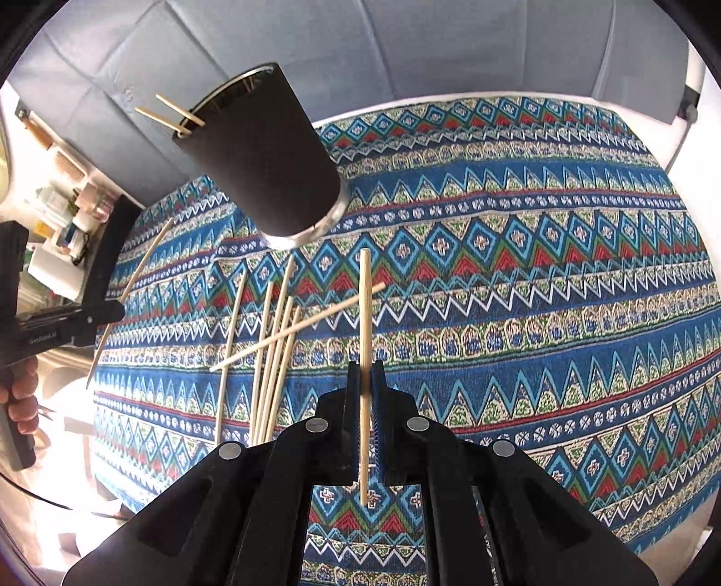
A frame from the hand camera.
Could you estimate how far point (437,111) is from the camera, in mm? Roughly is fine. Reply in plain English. Point (437,111) has a depth from the camera of 320 millimeters.
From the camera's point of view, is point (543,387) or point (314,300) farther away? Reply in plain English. Checking point (314,300) against point (543,387), the farther from the camera turns out to be point (314,300).
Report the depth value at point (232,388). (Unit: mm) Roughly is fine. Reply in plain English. Measured from the camera, point (232,388) is 250 millimeters away.
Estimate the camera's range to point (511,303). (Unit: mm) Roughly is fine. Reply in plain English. The camera sees point (511,303) at a depth of 206 millimeters.
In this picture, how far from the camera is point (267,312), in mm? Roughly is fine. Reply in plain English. Seen from the camera, point (267,312) lies at a depth of 266 millimeters.
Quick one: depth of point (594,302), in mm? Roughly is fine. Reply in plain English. The depth at point (594,302) is 181 millimeters.
